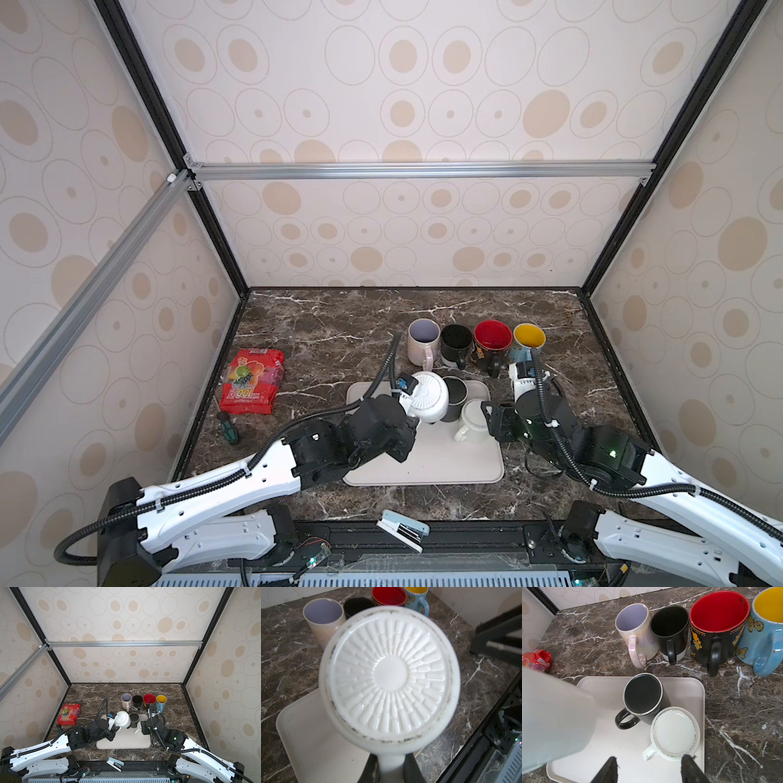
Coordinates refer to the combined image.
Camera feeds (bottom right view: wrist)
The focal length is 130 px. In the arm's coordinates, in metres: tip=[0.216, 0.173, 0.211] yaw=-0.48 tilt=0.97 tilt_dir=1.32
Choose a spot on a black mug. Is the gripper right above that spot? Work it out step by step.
Black mug: at (643, 693)
Spot straight below the gripper: (673, 759)
Offset right in the picture ~ -0.044 m
Offset up in the picture ~ 0.101 m
Picture right, in the arm's axes = (cos(yaw), sin(yaw)) = (cos(-0.48), sin(-0.48)) = (0.887, -0.462)
Picture up, in the arm's axes = (-sin(yaw), cos(yaw)) = (0.462, 0.887)
Move = offset right * picture right + offset up * picture up = -0.044 * (0.887, -0.462) + 0.101 * (0.462, 0.887) = (0.008, 0.110) m
New position = tip + move = (0.216, 0.173) + (0.008, 0.110) = (0.224, 0.283) m
Length of the move = sqrt(0.008**2 + 0.110**2) = 0.110 m
Lined up (within 0.02 m)? 0.110 >= 0.02, so no
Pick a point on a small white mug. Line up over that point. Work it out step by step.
Small white mug: at (674, 732)
Spot straight below the gripper: (673, 759)
Offset right in the picture ~ 0.005 m
Offset up in the picture ~ 0.038 m
Picture right, in the arm's axes = (cos(yaw), sin(yaw)) = (cos(-0.48), sin(-0.48)) = (0.887, -0.462)
Picture up, in the arm's axes = (-sin(yaw), cos(yaw)) = (0.462, 0.887)
Move = offset right * picture right + offset up * picture up = 0.005 * (0.887, -0.462) + 0.038 * (0.462, 0.887) = (0.022, 0.031) m
New position = tip + move = (0.216, 0.173) + (0.022, 0.031) = (0.238, 0.204) m
Length of the move = sqrt(0.022**2 + 0.031**2) = 0.038 m
Lined up before the move (within 0.02 m)? 0.038 >= 0.02, so no
